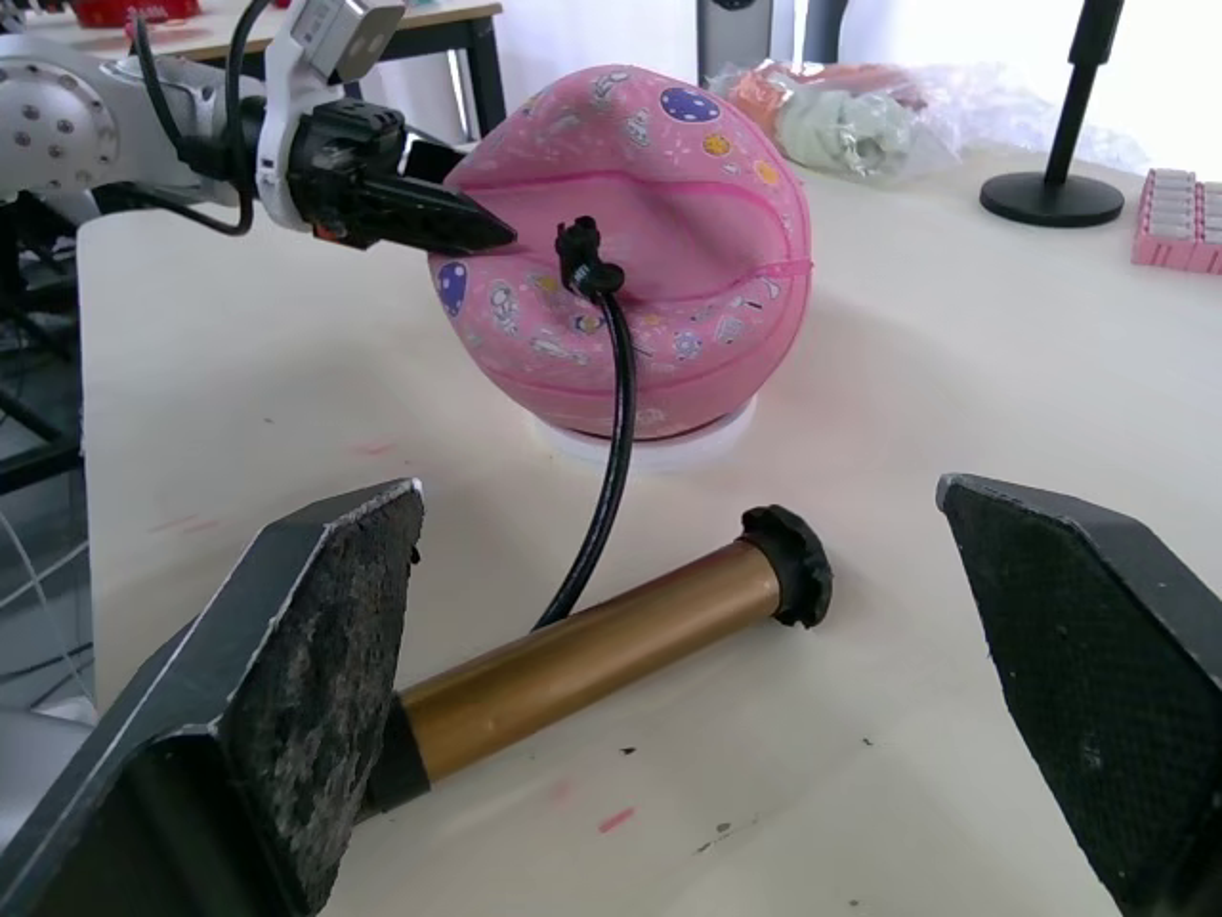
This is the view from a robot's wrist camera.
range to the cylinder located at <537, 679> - 234 millimeters
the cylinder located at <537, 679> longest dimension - 129 millimeters
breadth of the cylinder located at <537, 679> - 27 millimeters
